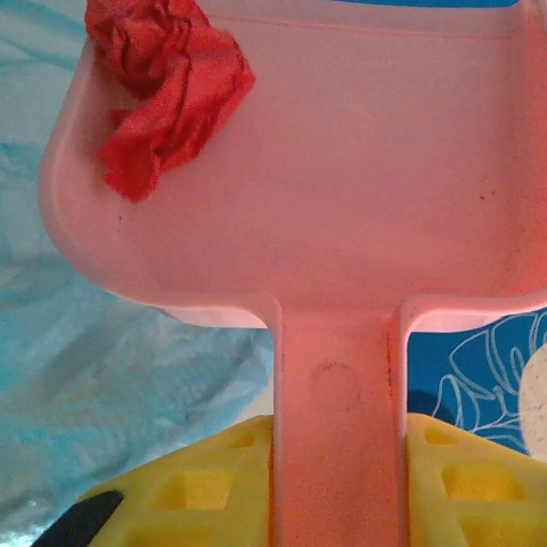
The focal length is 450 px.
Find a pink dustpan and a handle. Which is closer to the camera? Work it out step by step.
Pink dustpan: at (403, 181), depth ~ 14.2 cm
Handle: at (340, 495), depth ~ 7.9 cm
Compare the depths: 7.9 < 14.2
Answer: handle
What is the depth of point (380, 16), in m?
0.156
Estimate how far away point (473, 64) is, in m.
0.154
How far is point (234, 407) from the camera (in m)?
0.150
